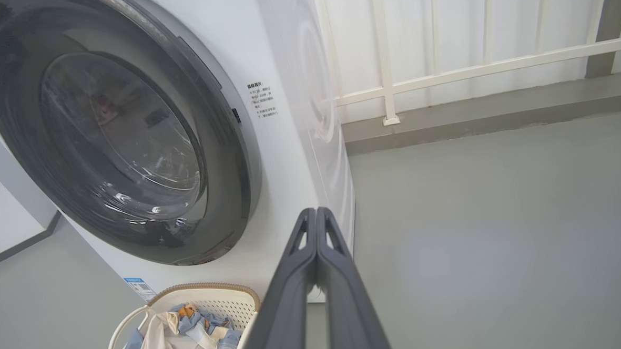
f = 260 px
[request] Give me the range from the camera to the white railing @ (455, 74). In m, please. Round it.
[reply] 1.02 m
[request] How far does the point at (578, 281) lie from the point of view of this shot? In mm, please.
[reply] 466 mm
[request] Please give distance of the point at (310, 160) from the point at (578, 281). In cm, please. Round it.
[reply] 56 cm
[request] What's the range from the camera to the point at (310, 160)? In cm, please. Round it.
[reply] 40 cm
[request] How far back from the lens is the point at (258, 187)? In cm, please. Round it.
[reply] 38 cm
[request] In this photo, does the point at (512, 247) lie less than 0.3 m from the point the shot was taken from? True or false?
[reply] false
